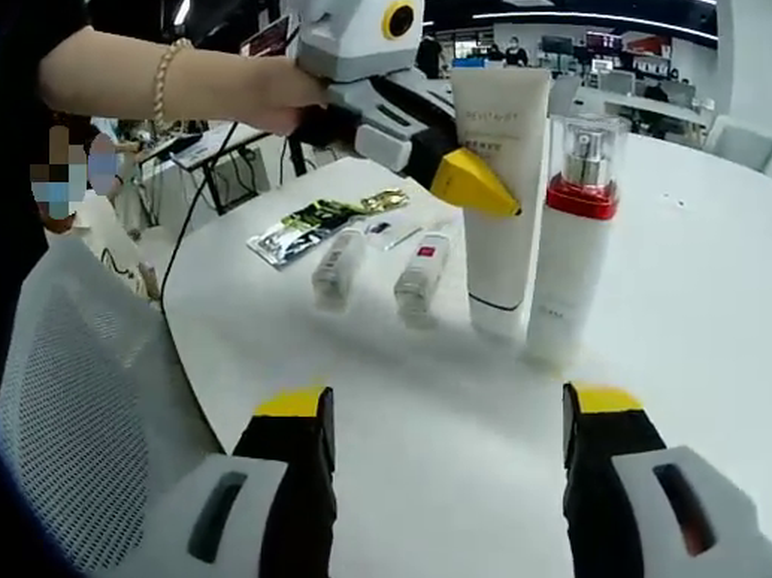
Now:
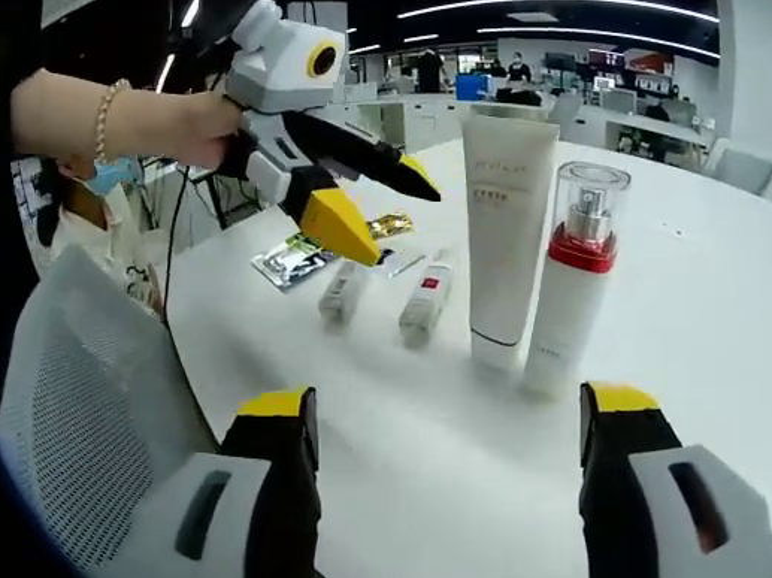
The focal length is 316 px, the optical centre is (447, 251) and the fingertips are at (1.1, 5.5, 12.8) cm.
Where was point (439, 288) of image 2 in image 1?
[435, 256]
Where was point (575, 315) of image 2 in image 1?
[578, 270]
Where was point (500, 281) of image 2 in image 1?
[497, 238]
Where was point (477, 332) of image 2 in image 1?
[475, 297]
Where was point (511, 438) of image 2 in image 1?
[513, 411]
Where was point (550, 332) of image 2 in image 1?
[552, 290]
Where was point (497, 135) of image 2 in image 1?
[487, 81]
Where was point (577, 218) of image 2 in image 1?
[575, 164]
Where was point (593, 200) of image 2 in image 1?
[591, 143]
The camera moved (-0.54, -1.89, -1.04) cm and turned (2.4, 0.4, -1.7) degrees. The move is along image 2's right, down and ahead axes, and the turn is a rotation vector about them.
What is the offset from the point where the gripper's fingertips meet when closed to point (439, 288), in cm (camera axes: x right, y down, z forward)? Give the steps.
In image 1: (435, 256)
Lens distortion: small
Corrected for the turn = (435, 256) rotated by (-2.4, -0.4, 1.7) degrees = (432, 269)
Disparity in y = 269 - 288 = -19 px
Pixels from centre = 269 - 251 = 18 px
Depth = (focal length · move down - pixels from centre · move ahead) / disparity = (316 · (-1.89) - 18 · (-1.04)) / (-19) = (-597.24 - (-18.72)) / (-19) = -578.52 / (-19) = 30.4 cm
Right of the camera = (x - centre x) · depth / focal length = (439 - 447) · 30.4 / 316 = -0.8 cm
Down from the camera = (y - centre y) · depth / focal length = (288 - 251) · 30.4 / 316 = 3.6 cm
From the fingertips = (right, down, depth) - fingertips = (-0.8, 3.6, 30.4) - (1.1, 5.5, 12.8) = (-1.9, -1.9, 17.6) cm
Would closing now pinch that exact spot? no
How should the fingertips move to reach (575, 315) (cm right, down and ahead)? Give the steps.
In image 1: (578, 270)
Lens distortion: too large to triangulate
Estimated depth ≈ 17.1 cm
Right of the camera ≈ 7.5 cm
Down from the camera ≈ 3.8 cm
From the fingertips = (right, down, depth) - fingertips = (7.5, 3.8, 17.1) - (1.1, 5.5, 12.8) = (6.4, -1.7, 4.3) cm
Would closing now pinch that exact spot? no
